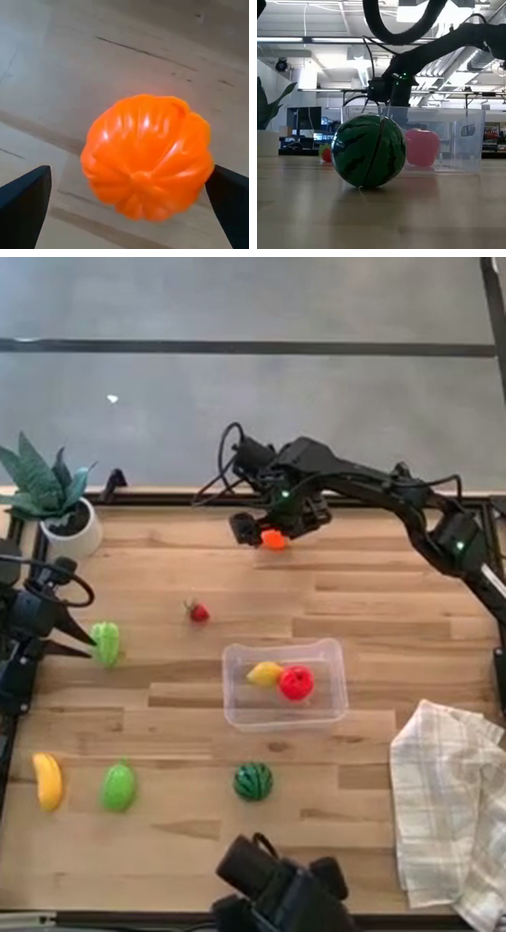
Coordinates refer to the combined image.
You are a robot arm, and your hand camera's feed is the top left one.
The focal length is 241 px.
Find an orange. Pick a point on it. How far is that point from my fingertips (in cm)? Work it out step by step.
Where the fingertips would meet: at (129, 175), depth ~ 10.9 cm
Orange: at (147, 157), depth ~ 8.7 cm
Forward = object depth - fingertip depth = 8.7 - 10.9 = -2.2 cm
Right of the fingertips ~ 0.5 cm
Down from the fingertips ~ -1.0 cm
Total distance = sqrt(forward**2 + right**2 + down**2) = sqrt((-2.2)**2 + 0.5**2 + (-1.0)**2) = 2.5 cm
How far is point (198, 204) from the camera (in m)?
0.125
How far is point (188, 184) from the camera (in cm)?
8.7
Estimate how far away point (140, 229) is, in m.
0.134
